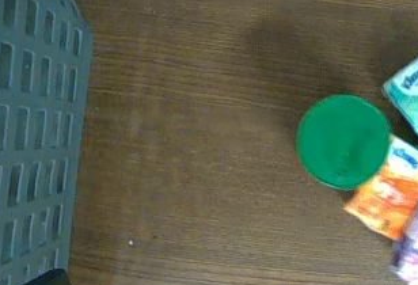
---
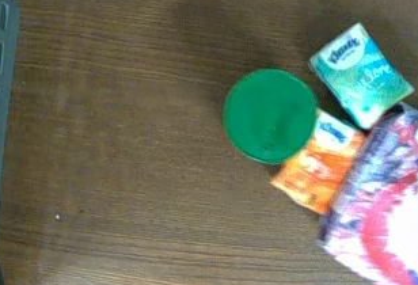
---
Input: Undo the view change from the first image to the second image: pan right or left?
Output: left
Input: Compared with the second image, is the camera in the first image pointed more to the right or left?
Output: left
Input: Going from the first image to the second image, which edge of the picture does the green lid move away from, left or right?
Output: right
